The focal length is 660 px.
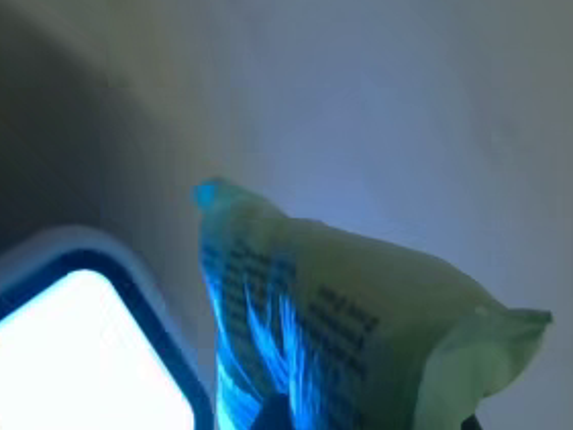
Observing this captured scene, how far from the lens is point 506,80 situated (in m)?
0.19

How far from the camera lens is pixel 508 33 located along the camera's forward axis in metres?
0.18

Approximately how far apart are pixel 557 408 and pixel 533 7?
133 mm

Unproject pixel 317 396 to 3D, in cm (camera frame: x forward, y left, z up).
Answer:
(8.1, -0.4, -2.2)

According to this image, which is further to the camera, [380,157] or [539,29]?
[380,157]

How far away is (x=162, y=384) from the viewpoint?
0.20m

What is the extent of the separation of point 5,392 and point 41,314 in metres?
0.02

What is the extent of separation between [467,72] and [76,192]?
0.14m

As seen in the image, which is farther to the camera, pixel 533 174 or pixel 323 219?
pixel 323 219

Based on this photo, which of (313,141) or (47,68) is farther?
(47,68)

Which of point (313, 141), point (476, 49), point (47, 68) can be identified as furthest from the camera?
point (47, 68)

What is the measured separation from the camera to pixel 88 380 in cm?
17.8

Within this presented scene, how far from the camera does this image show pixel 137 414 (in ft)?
0.61

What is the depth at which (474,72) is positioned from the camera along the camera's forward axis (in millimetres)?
192

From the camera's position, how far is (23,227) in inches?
10.26

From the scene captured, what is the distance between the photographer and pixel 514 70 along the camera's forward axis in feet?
0.62

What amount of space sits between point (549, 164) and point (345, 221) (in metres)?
0.07

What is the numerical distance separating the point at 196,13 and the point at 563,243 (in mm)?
137

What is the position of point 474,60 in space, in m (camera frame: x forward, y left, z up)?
(0.191, -0.056, 0.046)

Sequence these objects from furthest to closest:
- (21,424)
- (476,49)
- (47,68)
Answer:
(47,68), (476,49), (21,424)

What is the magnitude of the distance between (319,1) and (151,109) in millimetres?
69

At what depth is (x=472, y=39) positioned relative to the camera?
18.9cm

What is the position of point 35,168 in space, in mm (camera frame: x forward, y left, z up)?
(251, 90, 17)
